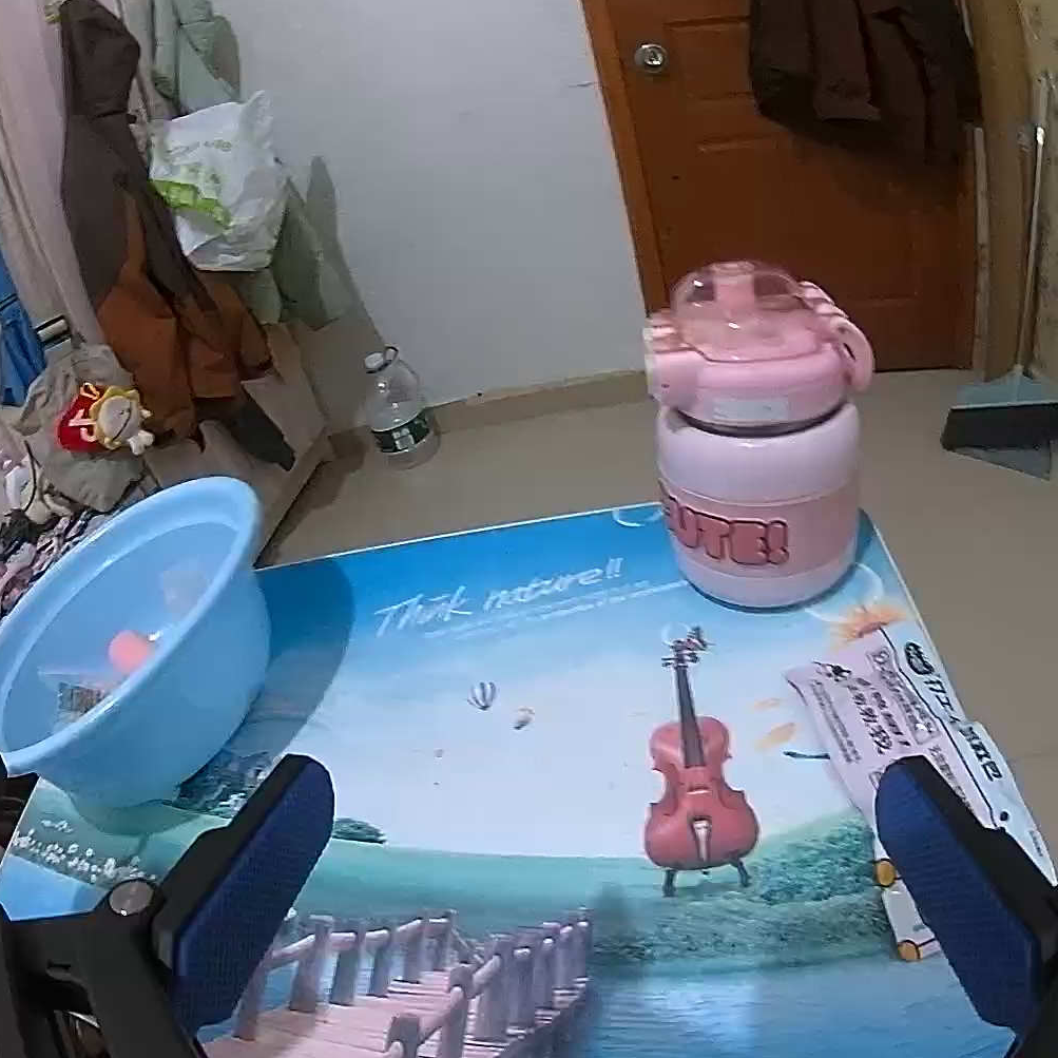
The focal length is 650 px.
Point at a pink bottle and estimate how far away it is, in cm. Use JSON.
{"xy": [751, 361], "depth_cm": 25.3}
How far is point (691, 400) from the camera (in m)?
0.270
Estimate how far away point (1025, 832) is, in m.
0.194
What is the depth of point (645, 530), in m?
0.399
